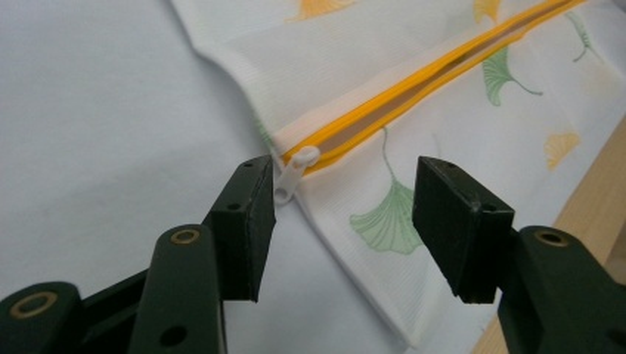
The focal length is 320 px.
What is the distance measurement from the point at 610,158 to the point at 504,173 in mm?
142

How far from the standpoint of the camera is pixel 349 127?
15.8 centimetres

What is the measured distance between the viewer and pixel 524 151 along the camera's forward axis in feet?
0.692

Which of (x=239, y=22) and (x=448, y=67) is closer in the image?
(x=239, y=22)

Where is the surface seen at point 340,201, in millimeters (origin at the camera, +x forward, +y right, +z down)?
(148, 13, 12)

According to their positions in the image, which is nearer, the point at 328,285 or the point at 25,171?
the point at 25,171

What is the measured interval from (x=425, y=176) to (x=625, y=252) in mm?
255

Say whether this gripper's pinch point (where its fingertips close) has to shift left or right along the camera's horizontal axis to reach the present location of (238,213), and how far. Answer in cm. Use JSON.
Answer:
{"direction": "left", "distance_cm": 2.7}

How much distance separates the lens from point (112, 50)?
0.130 m

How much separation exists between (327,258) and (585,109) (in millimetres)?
259

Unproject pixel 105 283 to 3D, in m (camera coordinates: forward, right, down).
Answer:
(0.109, -0.071, 0.037)

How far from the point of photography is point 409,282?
15.2 cm

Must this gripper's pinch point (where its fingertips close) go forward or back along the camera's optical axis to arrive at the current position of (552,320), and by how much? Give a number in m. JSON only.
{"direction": "back", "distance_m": 0.059}

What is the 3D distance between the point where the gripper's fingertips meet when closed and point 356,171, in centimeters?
4.6

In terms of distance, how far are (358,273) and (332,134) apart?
0.065 metres

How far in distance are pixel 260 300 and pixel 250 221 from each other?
0.215 ft

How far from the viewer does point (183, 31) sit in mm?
146

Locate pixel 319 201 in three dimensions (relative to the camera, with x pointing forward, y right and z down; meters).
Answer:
(0.144, 0.004, 0.011)

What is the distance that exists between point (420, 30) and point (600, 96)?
0.626ft

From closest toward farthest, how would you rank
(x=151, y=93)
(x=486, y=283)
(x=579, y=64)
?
1. (x=486, y=283)
2. (x=151, y=93)
3. (x=579, y=64)

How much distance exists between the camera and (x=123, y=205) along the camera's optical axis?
11.7cm

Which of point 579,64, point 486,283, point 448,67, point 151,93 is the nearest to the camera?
point 486,283

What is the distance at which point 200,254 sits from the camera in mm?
65

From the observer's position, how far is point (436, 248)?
0.090 metres

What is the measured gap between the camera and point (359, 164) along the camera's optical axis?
0.517 feet

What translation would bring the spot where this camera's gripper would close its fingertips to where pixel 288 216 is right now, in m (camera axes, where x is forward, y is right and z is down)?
(0.027, -0.021, 0.011)

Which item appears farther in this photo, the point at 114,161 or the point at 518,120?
the point at 518,120
